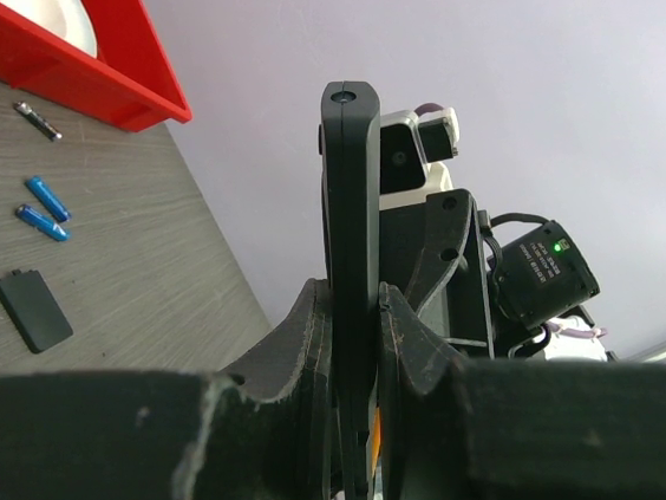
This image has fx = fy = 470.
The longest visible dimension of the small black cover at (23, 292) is 5.7cm.
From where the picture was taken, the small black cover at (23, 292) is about 32.2cm away.
